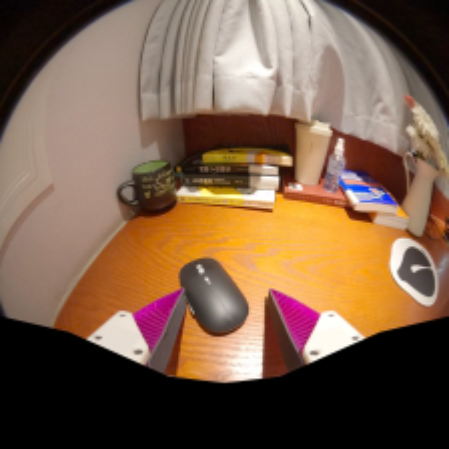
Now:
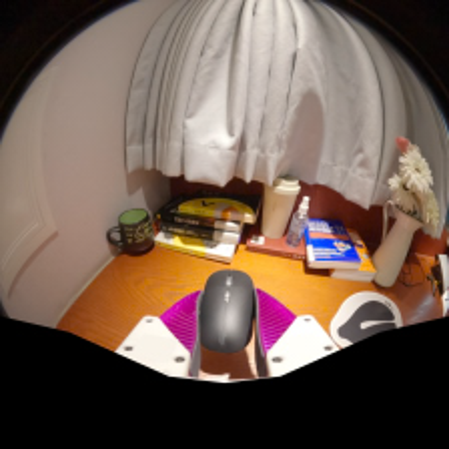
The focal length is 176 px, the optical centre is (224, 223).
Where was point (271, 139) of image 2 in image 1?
[305, 77]
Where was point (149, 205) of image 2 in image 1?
[164, 163]
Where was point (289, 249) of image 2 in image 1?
[329, 195]
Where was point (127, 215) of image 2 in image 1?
[143, 166]
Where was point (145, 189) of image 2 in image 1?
[159, 144]
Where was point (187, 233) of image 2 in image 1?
[216, 183]
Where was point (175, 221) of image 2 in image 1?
[200, 171]
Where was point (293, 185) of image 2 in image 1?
[326, 127]
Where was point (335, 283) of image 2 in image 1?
[379, 229]
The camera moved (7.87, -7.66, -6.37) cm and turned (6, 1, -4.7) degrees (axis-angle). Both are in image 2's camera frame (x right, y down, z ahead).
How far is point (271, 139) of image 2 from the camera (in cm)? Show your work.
In image 1: (305, 77)
Lens distortion: too large to triangulate
Depth ≈ 30.3 cm
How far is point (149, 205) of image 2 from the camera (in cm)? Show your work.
In image 1: (164, 163)
Lens distortion: too large to triangulate
Depth ≈ 52.8 cm
